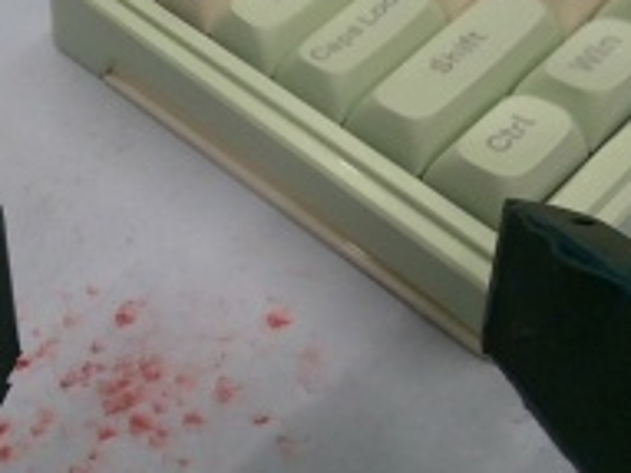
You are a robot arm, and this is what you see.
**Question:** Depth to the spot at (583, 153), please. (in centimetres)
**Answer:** Roughly 13.1 cm.

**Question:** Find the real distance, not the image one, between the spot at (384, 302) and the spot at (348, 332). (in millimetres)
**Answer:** Roughly 10 mm.

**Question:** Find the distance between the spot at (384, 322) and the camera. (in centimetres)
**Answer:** Roughly 14.1 cm.

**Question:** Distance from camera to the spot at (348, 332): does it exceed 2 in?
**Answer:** Yes.

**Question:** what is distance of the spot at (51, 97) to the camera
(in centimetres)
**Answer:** Roughly 18.7 cm.

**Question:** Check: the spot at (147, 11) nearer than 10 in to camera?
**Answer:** Yes.

